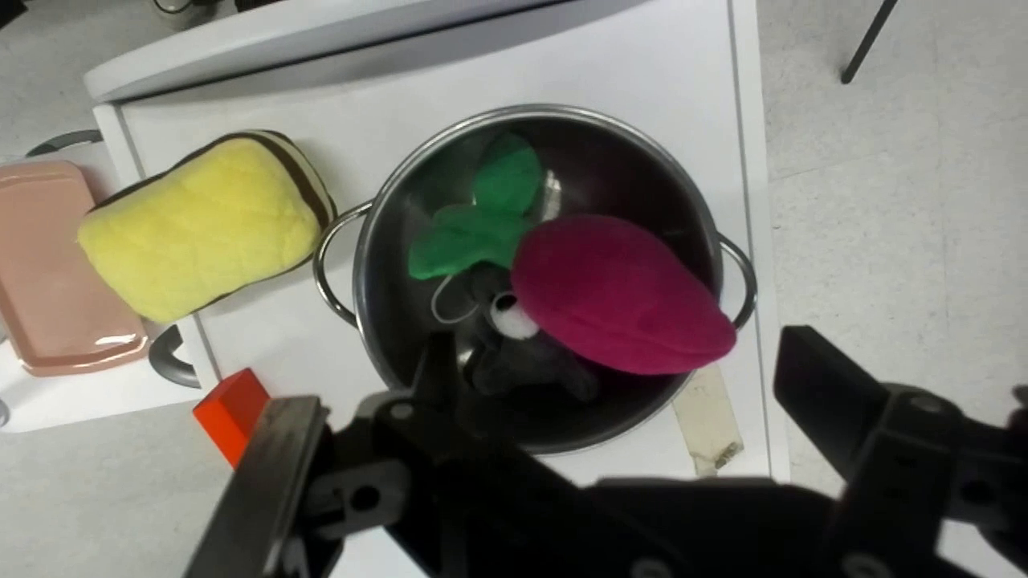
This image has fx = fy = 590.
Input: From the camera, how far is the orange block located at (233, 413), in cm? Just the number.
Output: 24.3
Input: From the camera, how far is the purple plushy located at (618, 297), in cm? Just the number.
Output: 17.5
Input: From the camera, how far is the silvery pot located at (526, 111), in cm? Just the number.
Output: 17.9
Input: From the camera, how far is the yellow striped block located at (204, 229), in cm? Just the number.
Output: 19.6
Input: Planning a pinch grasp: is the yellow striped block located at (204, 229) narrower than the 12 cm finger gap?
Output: yep
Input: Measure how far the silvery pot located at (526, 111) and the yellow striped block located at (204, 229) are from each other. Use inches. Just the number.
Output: 4.5
